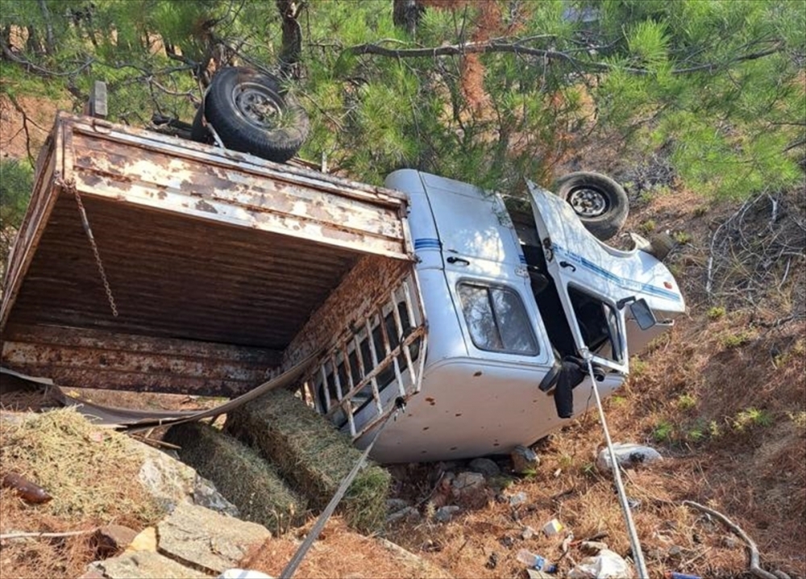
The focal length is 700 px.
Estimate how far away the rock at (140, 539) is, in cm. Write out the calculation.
Endpoints: (125, 548), (157, 548)
Physical span ≈ 18.7 cm
Span in pixels = 157 − 125 = 32 px
Depth = focal length × physical span ÷ span in pixels = 700 × 18.7 ÷ 32 = 409.1 cm
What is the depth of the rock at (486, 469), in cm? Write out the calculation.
Endpoints: (470, 461), (500, 475)
Physical span ≈ 37.3 cm
Span in pixels = √((500 − 470)² + (475 − 461)²) = 33 px
Depth = focal length × physical span ÷ span in pixels = 700 × 37.3 ÷ 33 = 791.2 cm
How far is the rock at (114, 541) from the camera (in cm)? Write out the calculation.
Endpoints: (92, 534), (137, 534)
Physical span ≈ 27.0 cm
Span in pixels = 137 − 92 = 45 px
Depth = focal length × physical span ÷ span in pixels = 700 × 27.0 ÷ 45 = 420.0 cm
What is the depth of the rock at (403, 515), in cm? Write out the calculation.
Endpoints: (386, 519), (419, 514)
Physical span ≈ 34.9 cm
Span in pixels = √((419 − 386)² + (519 − 514)²) = 33 px
Depth = focal length × physical span ÷ span in pixels = 700 × 34.9 ÷ 33 = 740.3 cm
